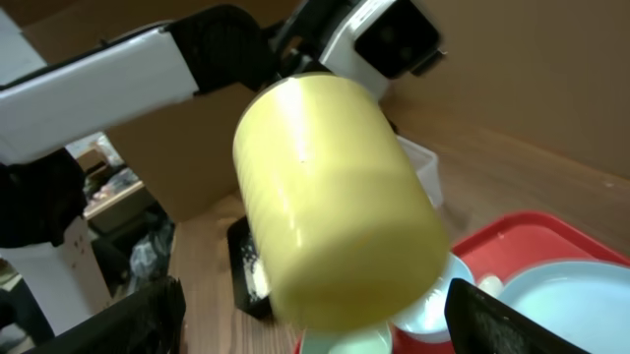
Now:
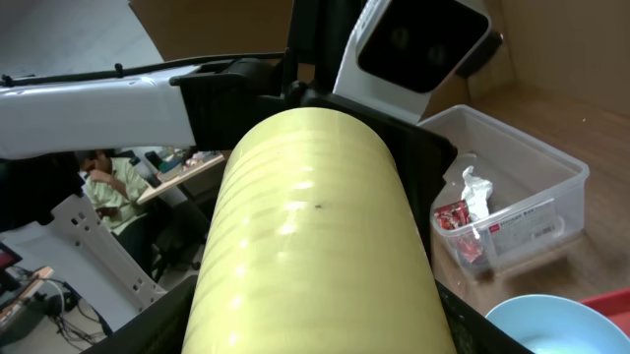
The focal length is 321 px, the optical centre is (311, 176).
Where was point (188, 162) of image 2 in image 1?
[96, 196]
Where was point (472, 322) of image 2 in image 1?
on the gripper
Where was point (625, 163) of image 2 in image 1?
[466, 152]
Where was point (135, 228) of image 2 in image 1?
hidden
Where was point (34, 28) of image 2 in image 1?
out of view
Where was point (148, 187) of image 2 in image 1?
hidden
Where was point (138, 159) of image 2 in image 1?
hidden
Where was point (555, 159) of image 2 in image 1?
[418, 153]
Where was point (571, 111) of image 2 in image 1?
[433, 117]
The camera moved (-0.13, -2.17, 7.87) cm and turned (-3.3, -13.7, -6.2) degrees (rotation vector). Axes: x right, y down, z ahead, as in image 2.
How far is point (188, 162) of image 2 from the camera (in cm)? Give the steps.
In image 1: (96, 196)
Lens distortion: small
With the camera's turn undone = (96, 196) rotated by (3.3, 13.7, 6.2) degrees = (194, 159)
Shift in x = 194 - 188 = 6 px, too small to triangulate
Estimated depth: about 213.5 cm
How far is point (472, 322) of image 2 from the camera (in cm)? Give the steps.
In image 1: it moves with the camera, so can't triangulate
Estimated depth: about 6.6 cm
